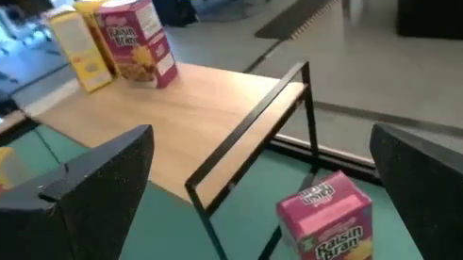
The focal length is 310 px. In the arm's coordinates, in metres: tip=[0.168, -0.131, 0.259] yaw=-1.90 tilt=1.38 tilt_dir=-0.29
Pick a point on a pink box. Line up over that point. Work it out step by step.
Pink box: pixel (327, 215)
Going straight down, the gripper lands: below the picture
Offset right in the picture ~ 0.021 m
Offset up in the picture ~ 0.079 m
Picture right, in the arm's axes = (cos(yaw), sin(yaw)) = (cos(-1.90), sin(-1.90)) = (-0.323, -0.946)
Picture up, in the arm's axes = (-sin(yaw), cos(yaw)) = (0.946, -0.323)
Move = offset right * picture right + offset up * picture up = 0.021 * (-0.323, -0.946) + 0.079 * (0.946, -0.323) = (0.068, -0.045) m
New position = tip + move = (0.168, -0.131) + (0.068, -0.045) = (0.236, -0.176) m
Length of the move = sqrt(0.068**2 + (-0.045)**2) = 0.082 m
Lined up already (within 0.02 m)? 0.082 >= 0.02, so no
